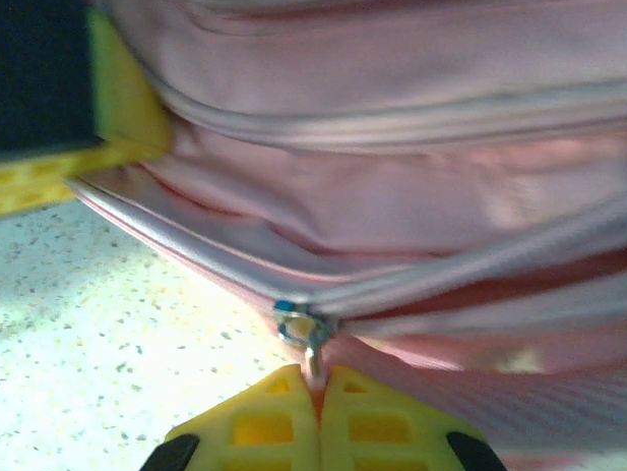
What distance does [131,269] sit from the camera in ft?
0.57

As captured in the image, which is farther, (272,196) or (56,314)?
(56,314)

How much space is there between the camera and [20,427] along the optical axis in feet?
0.54

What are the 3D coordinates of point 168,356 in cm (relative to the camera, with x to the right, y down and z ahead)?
(-6.0, 5.0, 16.2)

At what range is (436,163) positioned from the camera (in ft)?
0.34

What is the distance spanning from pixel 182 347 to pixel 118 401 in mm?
35

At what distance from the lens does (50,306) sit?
17.5 cm

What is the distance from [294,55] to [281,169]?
31mm

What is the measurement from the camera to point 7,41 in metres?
0.08

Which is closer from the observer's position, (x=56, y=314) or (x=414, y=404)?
(x=414, y=404)

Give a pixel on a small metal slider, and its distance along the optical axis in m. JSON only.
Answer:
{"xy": [295, 325], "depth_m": 0.095}

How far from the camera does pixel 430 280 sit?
0.10 meters

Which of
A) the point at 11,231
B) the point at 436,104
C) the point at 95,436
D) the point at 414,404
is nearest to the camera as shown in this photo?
the point at 414,404

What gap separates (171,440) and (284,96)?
0.286 ft

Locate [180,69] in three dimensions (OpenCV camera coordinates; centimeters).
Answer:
(-3.9, -4.9, 11.7)

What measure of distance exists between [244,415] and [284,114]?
77mm

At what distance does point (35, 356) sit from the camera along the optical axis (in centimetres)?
17.1

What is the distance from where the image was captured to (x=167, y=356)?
0.16m
